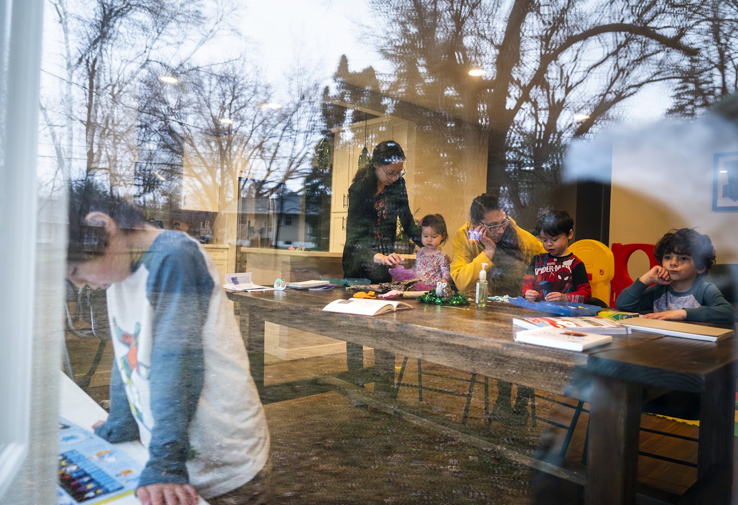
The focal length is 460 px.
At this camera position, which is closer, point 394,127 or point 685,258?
point 685,258

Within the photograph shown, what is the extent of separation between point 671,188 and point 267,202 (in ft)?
3.31

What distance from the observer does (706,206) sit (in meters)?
1.01

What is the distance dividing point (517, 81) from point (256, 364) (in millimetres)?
1117

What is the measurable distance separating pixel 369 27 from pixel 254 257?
2.90 feet

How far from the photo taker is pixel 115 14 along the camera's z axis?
4.11 ft

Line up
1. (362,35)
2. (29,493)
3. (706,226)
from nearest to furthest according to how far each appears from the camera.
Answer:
(706,226)
(29,493)
(362,35)

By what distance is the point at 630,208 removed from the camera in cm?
111

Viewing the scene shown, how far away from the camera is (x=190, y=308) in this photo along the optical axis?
124 centimetres

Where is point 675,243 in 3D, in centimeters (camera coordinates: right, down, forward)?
(73, -2, 109)

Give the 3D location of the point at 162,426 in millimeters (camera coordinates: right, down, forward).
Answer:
(-542, 457, 1203)

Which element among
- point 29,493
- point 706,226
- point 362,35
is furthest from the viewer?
point 362,35

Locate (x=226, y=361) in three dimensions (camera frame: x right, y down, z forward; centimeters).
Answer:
(-40, 30, 128)

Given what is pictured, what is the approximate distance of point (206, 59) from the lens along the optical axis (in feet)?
4.29

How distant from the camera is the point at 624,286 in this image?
1225 mm

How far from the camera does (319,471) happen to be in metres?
1.24

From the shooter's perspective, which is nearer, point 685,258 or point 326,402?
point 685,258

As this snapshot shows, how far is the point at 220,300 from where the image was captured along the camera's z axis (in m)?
1.26

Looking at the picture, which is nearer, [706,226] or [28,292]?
[706,226]

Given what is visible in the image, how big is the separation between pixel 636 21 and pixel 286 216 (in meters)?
1.04

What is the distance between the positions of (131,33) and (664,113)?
1.39 metres

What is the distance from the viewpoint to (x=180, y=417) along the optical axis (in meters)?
1.22

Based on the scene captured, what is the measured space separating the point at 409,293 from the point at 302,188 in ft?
1.73
